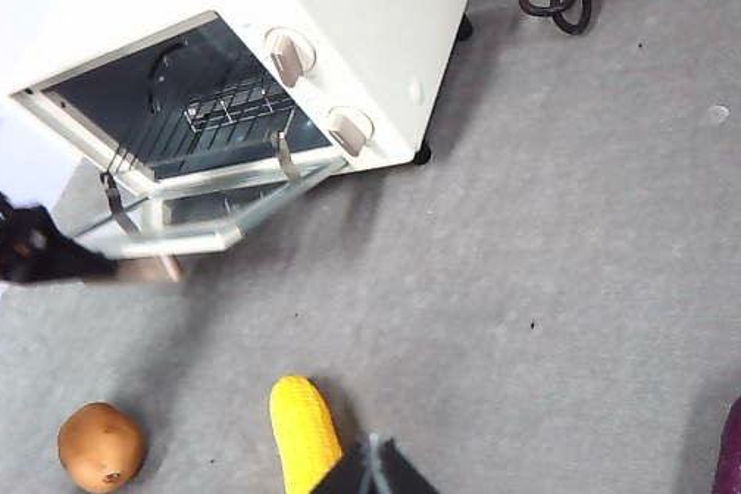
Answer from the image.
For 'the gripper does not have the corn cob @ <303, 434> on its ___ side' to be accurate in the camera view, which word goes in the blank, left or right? right
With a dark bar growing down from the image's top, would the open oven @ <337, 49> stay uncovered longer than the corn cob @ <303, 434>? no
